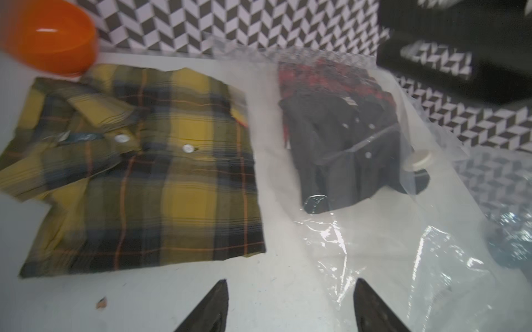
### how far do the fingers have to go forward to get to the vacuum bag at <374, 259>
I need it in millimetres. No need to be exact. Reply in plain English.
For the fingertips to be even with the vacuum bag, the arm must advance 170 millimetres.

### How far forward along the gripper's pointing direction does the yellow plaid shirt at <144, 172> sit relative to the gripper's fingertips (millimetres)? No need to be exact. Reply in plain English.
In the gripper's forward direction, the gap from the tips to the yellow plaid shirt measures 162 millimetres.

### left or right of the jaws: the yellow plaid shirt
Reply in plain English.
Compared with the jaws, the yellow plaid shirt is off to the left.

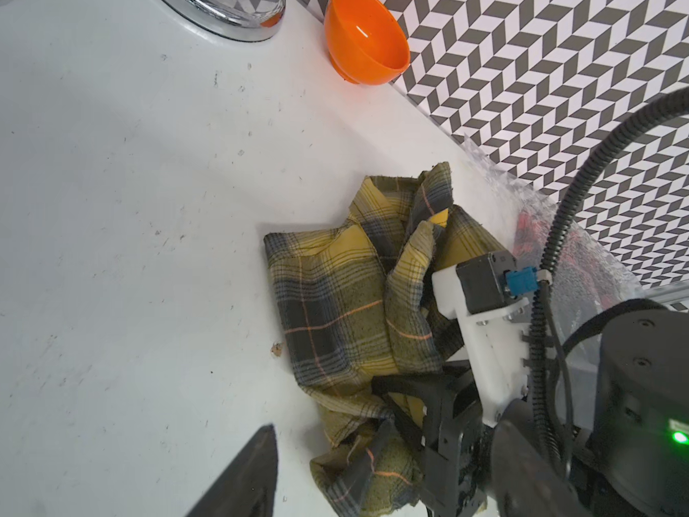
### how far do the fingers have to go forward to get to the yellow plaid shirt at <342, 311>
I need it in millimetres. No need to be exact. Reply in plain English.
For the fingertips to be even with the yellow plaid shirt at <342, 311>, the arm must advance 152 millimetres.

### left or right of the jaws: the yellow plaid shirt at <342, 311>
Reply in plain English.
Compared with the jaws, the yellow plaid shirt at <342, 311> is off to the left.

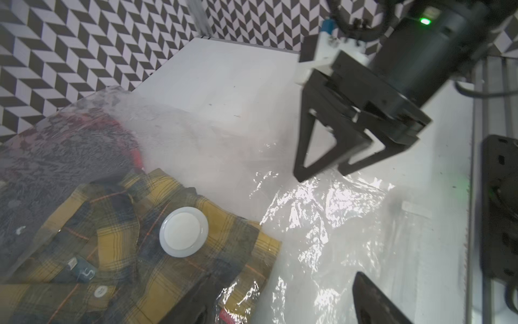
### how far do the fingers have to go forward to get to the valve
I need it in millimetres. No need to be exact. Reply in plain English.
For the fingertips to be even with the valve, the arm must advance 106 millimetres.

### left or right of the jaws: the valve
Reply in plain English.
Compared with the jaws, the valve is off to the left.

